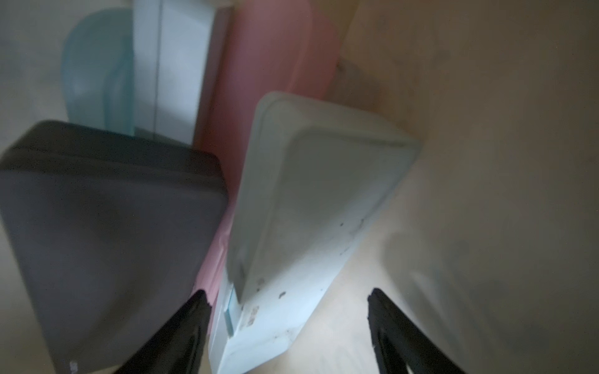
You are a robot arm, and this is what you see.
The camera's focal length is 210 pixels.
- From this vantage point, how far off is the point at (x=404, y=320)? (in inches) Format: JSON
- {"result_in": 2.9}
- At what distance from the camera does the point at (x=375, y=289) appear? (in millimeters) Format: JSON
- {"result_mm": 92}
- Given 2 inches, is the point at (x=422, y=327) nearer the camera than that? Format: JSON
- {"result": false}
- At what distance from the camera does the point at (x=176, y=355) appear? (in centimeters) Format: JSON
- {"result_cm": 7.0}
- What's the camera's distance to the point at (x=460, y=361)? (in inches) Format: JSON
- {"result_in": 4.0}
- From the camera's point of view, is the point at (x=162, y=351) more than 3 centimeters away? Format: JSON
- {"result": true}
